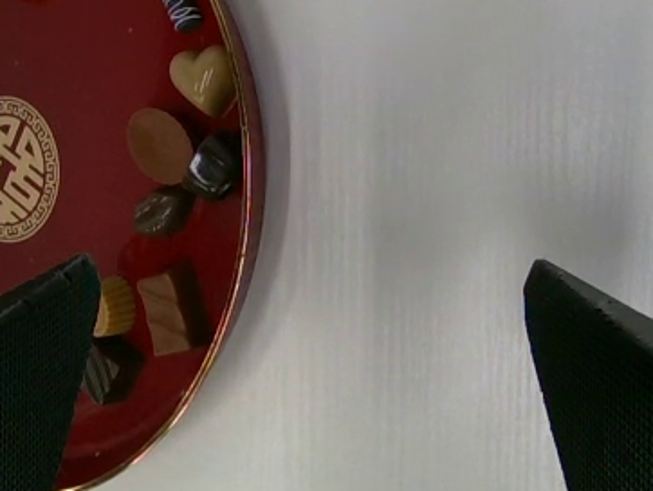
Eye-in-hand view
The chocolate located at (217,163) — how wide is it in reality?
0.7 inches

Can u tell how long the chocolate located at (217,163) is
1.0 inches

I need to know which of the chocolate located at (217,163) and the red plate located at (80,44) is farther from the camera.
the red plate

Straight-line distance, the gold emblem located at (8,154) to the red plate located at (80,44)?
2.7 inches

